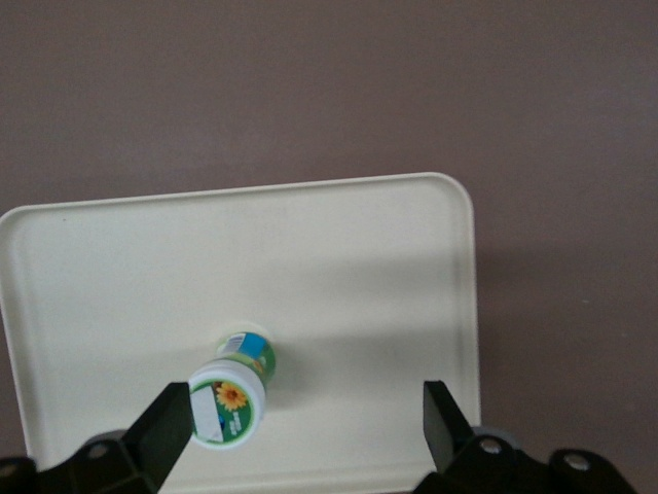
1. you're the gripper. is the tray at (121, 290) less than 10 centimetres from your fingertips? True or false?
false
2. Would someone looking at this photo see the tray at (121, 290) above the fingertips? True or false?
true
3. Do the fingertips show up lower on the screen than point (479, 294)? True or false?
true
